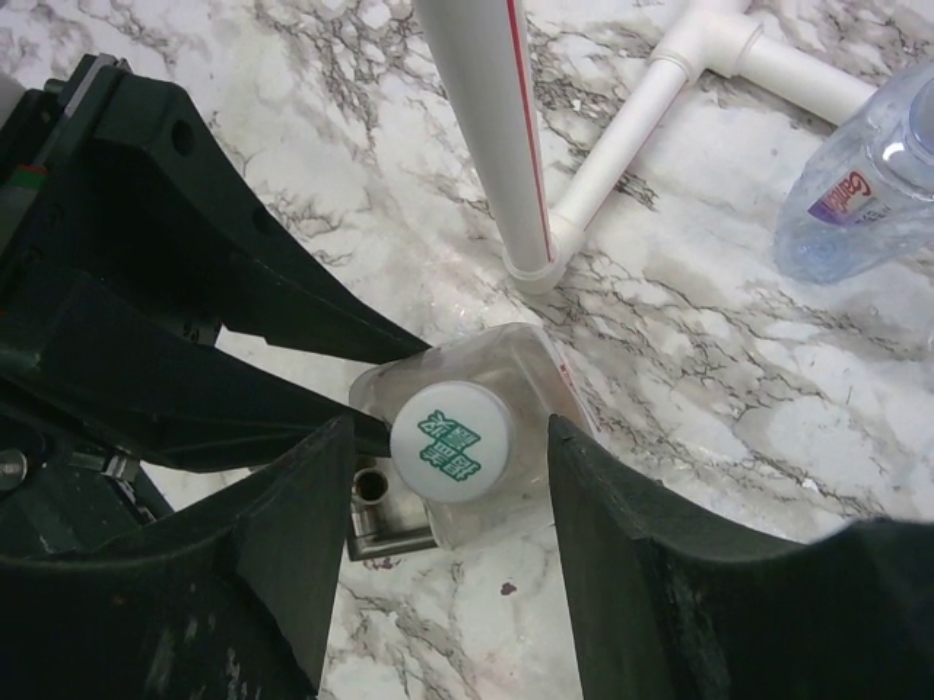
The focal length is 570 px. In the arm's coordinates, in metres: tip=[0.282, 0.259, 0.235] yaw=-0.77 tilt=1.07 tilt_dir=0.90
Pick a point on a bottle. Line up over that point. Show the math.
Bottle: pixel (469, 404)
Where the gripper would land: (449, 429)
Offset right in the picture ≈ 0.008 m
Offset up in the picture ≈ 0.005 m
Picture right, in the arm's axes = (cos(yaw), sin(yaw)) = (cos(-0.77), sin(-0.77)) = (0.718, -0.696)
Picture up, in the arm's axes = (-sin(yaw), cos(yaw)) = (0.696, 0.718)
Move = offset right * picture right + offset up * picture up = 0.008 * (0.718, -0.696) + 0.005 * (0.696, 0.718) = (0.009, -0.002) m
Target = tip + move = (0.282, 0.259) + (0.009, -0.002) = (0.291, 0.257) m
Length of the move = sqrt(0.009^2 + (-0.002)^2) = 0.009 m
Lined up before the move (within 0.02 m)? 0.009 < 0.02, so yes
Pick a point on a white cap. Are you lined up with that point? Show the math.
White cap: pixel (453, 430)
Where the gripper would land: (449, 429)
Offset right in the picture ≈ 0.004 m
Offset up in the picture ≈ -0.001 m
Picture right, in the arm's axes = (cos(yaw), sin(yaw)) = (cos(-0.77), sin(-0.77)) = (0.718, -0.696)
Picture up, in the arm's axes = (-sin(yaw), cos(yaw)) = (0.696, 0.718)
Move = offset right * picture right + offset up * picture up = 0.004 * (0.718, -0.696) + (-0.001) * (0.696, 0.718) = (0.002, -0.004) m
Target = tip + move = (0.282, 0.259) + (0.002, -0.004) = (0.284, 0.255) m
Length of the move = sqrt(0.002^2 + (-0.004)^2) = 0.004 m
Lined up (within 0.02 m)? 0.004 < 0.02, so yes
